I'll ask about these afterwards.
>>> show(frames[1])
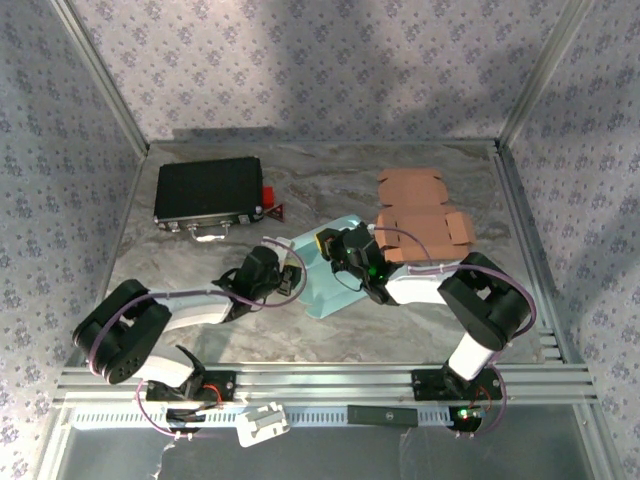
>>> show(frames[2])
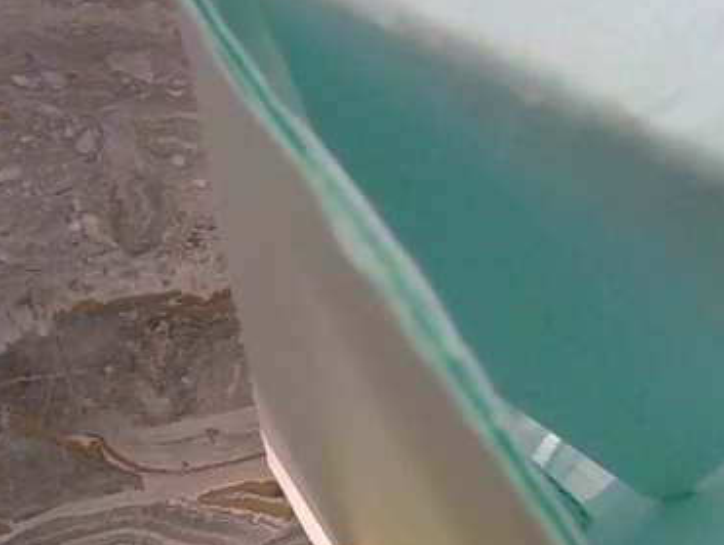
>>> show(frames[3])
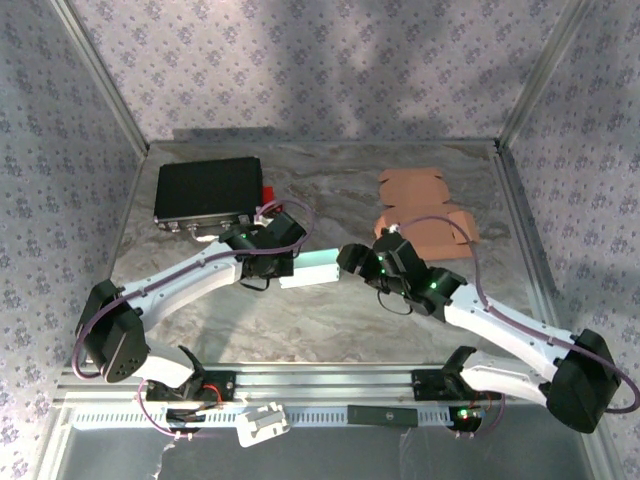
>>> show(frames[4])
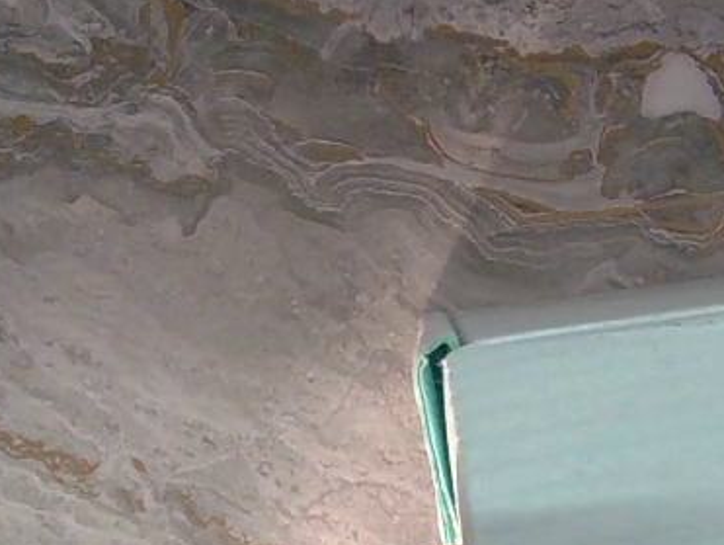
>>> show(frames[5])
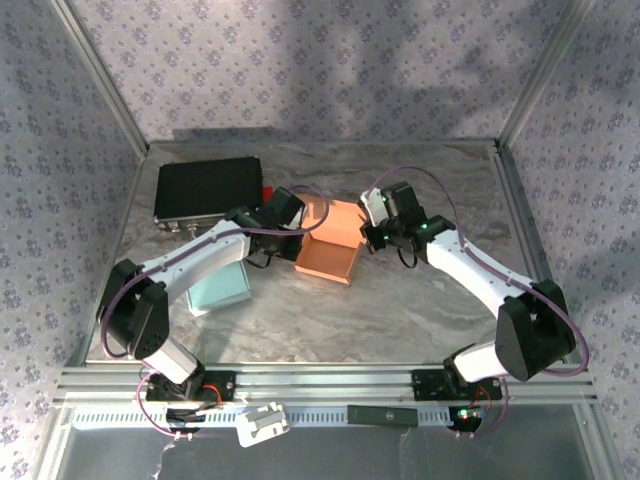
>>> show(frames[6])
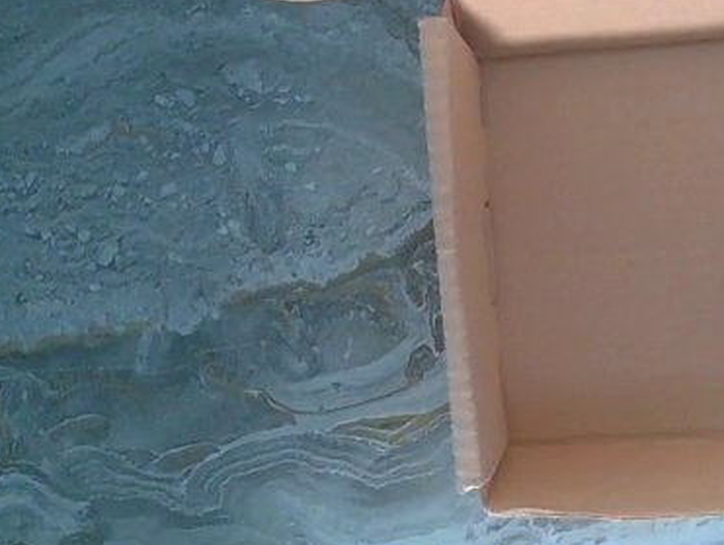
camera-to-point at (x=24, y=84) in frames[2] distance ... 16.8 cm
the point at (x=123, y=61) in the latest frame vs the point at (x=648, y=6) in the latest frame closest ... The point at (x=648, y=6) in the latest frame
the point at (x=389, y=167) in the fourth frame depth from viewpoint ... 20.4 cm
